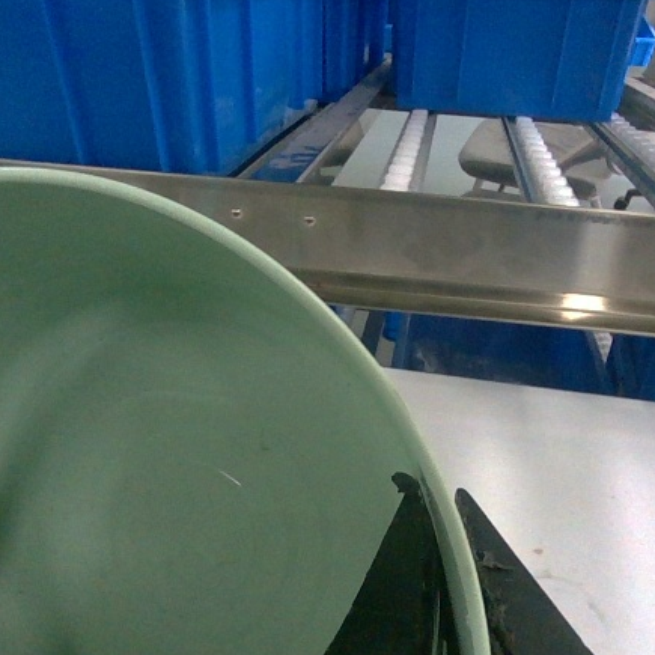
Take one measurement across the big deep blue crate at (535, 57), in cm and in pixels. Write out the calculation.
Physical size ≈ 32.5 cm
Opposite edges: (395, 57), (628, 57)
Size in pixels = 628 − 395 = 233 px
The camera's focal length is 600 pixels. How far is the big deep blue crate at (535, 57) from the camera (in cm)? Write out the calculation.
Depth = focal length × physical size / size in pixels = 600 × 32.5 / 233 = 83.7 cm
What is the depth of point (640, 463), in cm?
50.5
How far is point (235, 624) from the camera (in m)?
0.115
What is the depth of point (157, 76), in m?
0.421
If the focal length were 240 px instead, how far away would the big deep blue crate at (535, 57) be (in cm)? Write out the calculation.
Depth = focal length × physical size / size in pixels = 240 × 32.5 / 233 = 33.5 cm
